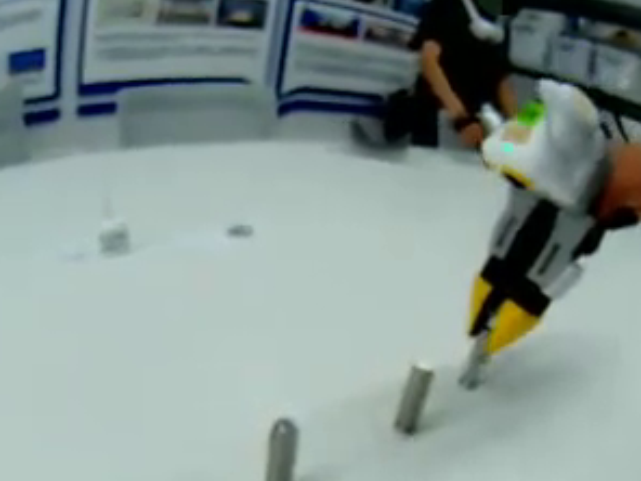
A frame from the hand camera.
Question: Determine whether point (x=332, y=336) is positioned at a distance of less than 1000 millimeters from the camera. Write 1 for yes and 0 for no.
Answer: 1

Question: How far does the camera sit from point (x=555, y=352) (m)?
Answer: Point (x=555, y=352) sits about 0.428 meters away.

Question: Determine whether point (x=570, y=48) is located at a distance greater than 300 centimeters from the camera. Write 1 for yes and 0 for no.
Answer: 0

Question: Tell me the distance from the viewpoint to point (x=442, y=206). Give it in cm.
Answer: 86.0 centimeters.

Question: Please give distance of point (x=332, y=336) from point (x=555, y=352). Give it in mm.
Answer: My estimate is 239 millimeters.

